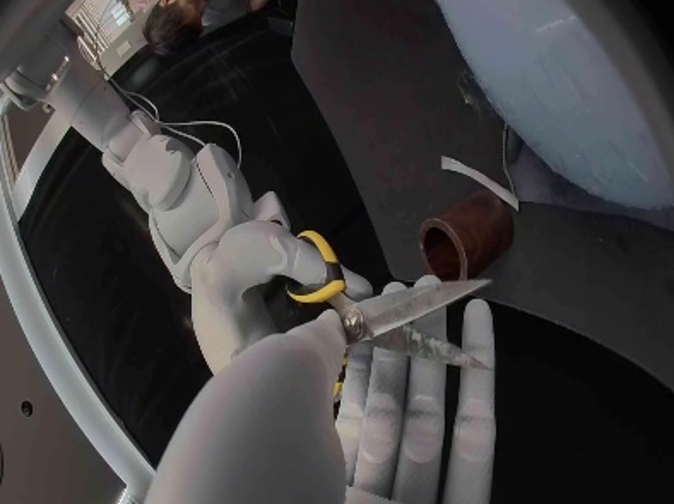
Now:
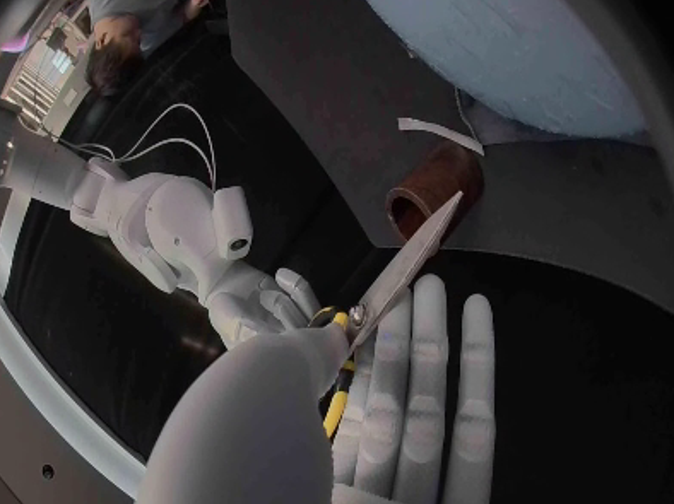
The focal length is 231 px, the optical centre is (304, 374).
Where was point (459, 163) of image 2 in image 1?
[494, 212]
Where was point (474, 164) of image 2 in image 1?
[508, 218]
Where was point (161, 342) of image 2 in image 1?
[164, 314]
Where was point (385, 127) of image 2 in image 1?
[427, 161]
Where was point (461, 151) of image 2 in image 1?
[497, 201]
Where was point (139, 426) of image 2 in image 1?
[126, 391]
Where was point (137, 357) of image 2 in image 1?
[137, 322]
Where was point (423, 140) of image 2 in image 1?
[462, 183]
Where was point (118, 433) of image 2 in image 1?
[104, 392]
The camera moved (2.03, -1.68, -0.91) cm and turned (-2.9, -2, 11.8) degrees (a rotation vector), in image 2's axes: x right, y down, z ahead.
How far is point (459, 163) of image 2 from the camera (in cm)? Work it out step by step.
Same point in image 1: (494, 212)
Lens distortion: too large to triangulate
Depth ≈ 19.6 cm
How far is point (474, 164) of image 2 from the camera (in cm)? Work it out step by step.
Same point in image 1: (508, 218)
Lens distortion: too large to triangulate
Depth ≈ 19.2 cm
